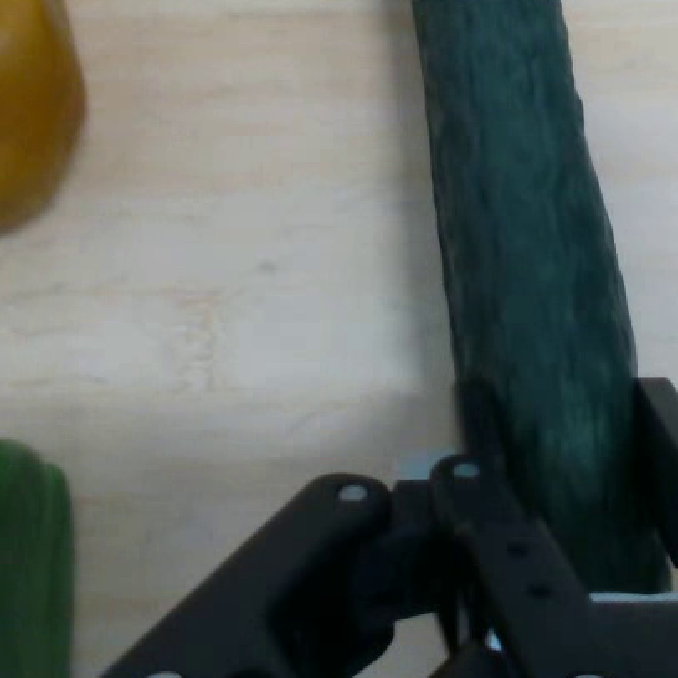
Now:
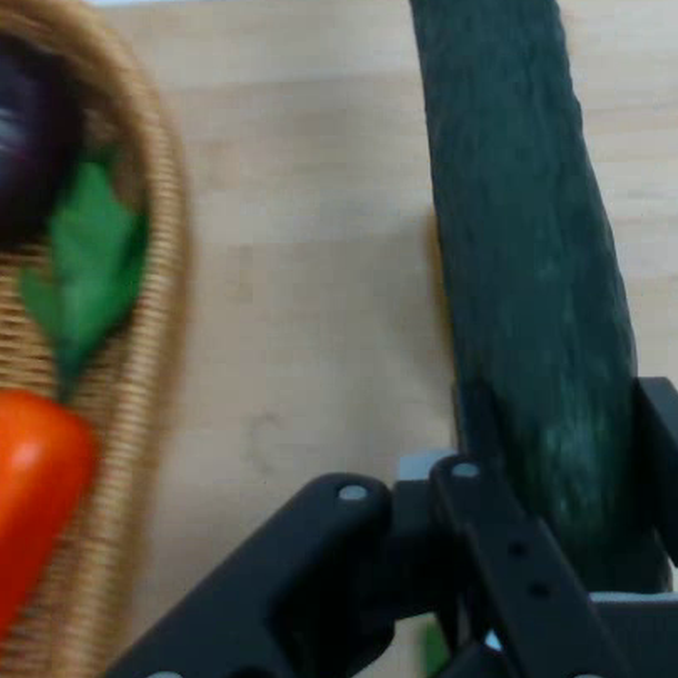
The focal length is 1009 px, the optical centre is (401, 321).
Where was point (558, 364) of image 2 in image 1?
moved
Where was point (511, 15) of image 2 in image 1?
moved
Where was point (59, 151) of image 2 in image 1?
out of view
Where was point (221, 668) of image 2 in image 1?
on the gripper
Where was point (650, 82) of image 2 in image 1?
out of view
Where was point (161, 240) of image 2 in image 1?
out of view
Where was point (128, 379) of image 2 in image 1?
out of view
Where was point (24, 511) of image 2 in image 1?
out of view
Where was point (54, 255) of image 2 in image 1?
out of view
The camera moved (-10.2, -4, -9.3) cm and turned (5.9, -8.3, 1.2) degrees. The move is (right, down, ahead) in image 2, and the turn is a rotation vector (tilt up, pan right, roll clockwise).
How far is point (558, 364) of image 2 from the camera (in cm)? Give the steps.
In image 1: it moved, so can't triangulate
Estimated depth ≈ 18.1 cm
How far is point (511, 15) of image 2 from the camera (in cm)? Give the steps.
In image 1: it moved, so can't triangulate
Estimated depth ≈ 21.0 cm
